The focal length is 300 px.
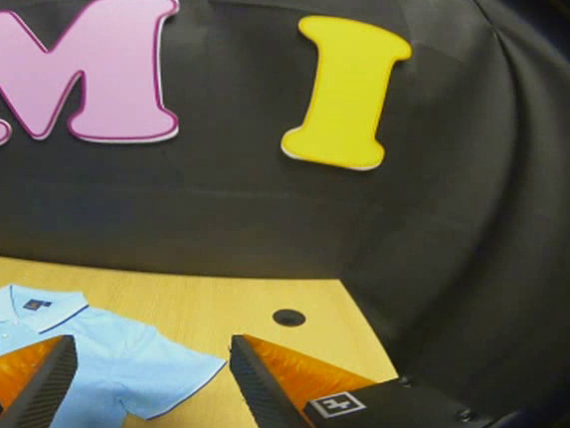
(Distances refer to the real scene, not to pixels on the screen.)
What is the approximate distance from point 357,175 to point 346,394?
1.186ft

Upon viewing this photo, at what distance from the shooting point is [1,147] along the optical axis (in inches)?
9.49

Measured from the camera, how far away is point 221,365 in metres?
0.24

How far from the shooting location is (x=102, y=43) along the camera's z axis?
224mm

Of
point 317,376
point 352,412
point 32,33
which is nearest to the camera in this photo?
point 352,412

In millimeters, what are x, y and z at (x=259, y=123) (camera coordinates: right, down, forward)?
(-23, -116, 333)

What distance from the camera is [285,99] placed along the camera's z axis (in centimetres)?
32.4

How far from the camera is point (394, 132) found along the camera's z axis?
0.39m

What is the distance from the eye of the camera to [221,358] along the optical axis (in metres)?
0.25

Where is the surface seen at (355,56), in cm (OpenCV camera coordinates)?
(12.0, -21.6, 31.4)

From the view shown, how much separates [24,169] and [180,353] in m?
0.32

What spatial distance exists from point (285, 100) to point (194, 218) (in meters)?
0.21

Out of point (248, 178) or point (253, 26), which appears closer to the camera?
point (253, 26)

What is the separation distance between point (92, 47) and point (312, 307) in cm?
42.6

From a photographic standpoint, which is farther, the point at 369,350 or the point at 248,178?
the point at 248,178

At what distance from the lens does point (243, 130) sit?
13.11 inches

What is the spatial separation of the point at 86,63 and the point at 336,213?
0.39m

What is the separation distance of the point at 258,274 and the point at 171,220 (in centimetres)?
17.9

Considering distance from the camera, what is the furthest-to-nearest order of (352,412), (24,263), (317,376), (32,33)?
(24,263) → (32,33) → (317,376) → (352,412)

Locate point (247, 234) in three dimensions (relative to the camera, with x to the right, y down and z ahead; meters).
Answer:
(-0.054, 0.033, 0.425)

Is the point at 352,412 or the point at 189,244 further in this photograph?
the point at 189,244

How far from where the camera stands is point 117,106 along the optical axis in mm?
272

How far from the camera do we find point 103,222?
354 mm
